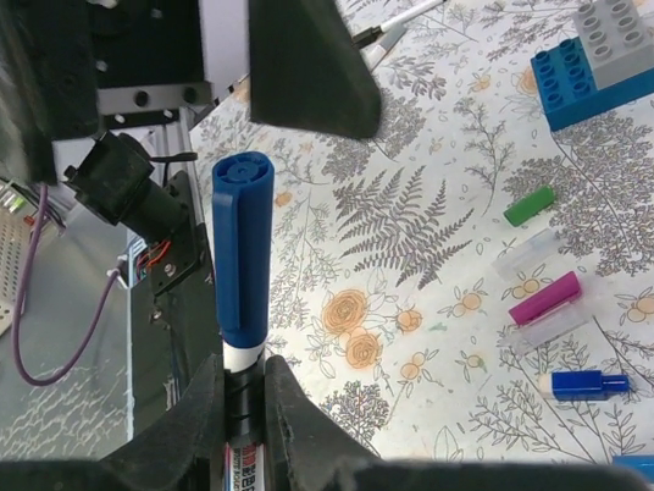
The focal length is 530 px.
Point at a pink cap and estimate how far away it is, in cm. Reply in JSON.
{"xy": [544, 298], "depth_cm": 30.6}
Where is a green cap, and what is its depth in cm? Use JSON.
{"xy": [528, 205], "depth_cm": 34.5}
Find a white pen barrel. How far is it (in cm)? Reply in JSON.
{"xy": [245, 489], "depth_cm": 13.8}
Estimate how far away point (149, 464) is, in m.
0.074
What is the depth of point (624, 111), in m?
0.342
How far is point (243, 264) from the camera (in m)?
0.107
